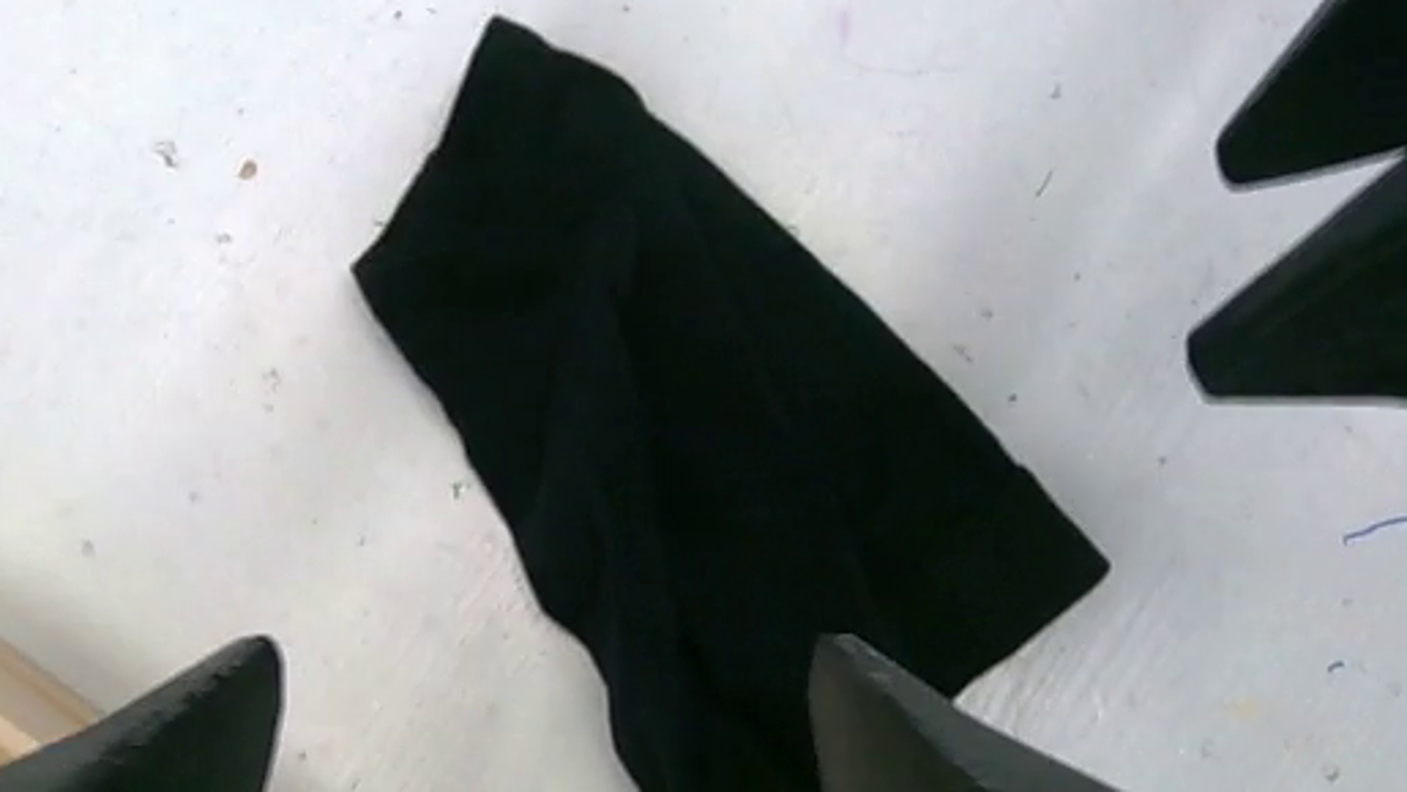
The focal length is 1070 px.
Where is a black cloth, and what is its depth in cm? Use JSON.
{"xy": [728, 471], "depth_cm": 29.8}
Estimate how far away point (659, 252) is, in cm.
31.0
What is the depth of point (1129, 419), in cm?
32.3
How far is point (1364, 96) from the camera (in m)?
0.182
